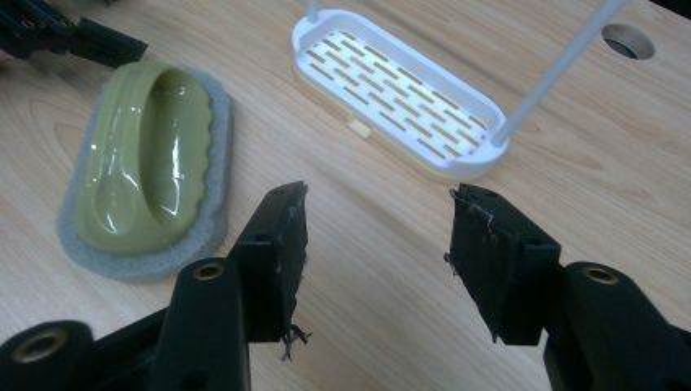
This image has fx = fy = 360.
Which one is deeper in the image, point <548, 308> or point <450, 272>?
Options: point <548, 308> | point <450, 272>
point <450, 272>
Give the depth of point <41, 315> relative to the camera.
Options: 321 millimetres | 50 millimetres | 173 millimetres | 93 millimetres
173 millimetres
Distance of point <134, 152> from the lens?
Options: 455 millimetres | 272 millimetres | 162 millimetres
162 millimetres
Which would the camera see as farther away: point <458, 57> or point <422, 88>?
Options: point <422, 88> | point <458, 57>
point <458, 57>
Estimate how far from the lens point <651, 253> is.
Options: 151 millimetres | 228 millimetres
228 millimetres
